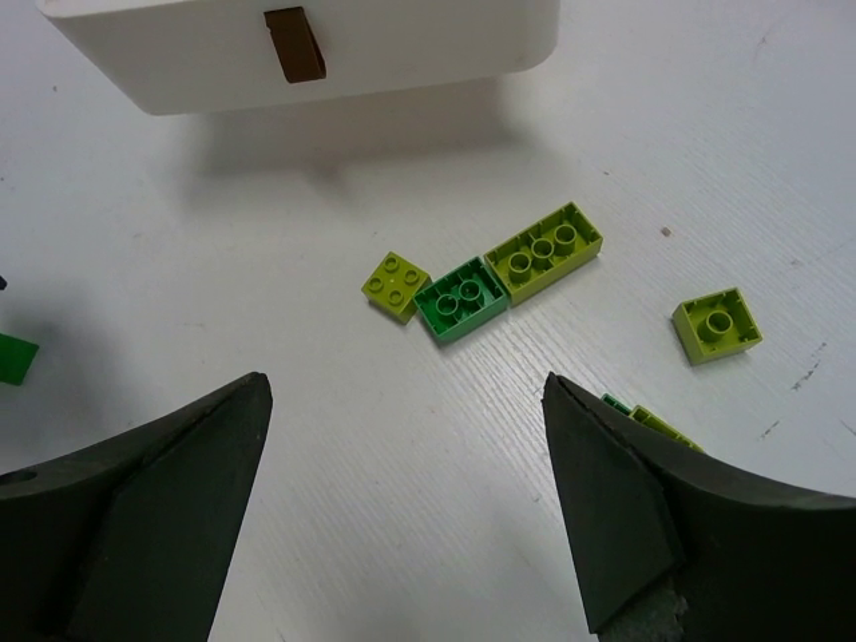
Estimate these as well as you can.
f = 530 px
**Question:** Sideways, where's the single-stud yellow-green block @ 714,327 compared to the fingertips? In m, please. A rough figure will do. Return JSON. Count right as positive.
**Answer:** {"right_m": 0.17}

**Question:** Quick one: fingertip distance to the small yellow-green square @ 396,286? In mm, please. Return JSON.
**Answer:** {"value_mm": 178}

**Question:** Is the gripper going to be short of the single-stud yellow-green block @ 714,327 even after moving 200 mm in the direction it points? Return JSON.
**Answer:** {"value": false}

